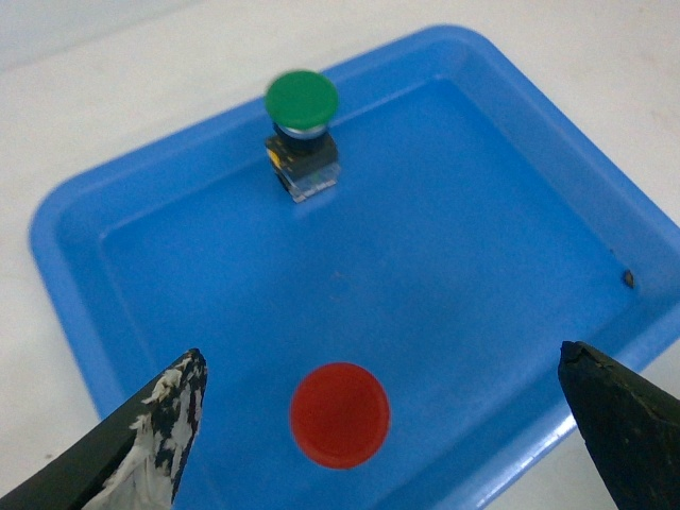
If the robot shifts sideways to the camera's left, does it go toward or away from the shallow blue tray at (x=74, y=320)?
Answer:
toward
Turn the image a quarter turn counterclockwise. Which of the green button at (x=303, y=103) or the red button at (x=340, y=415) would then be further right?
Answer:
the red button
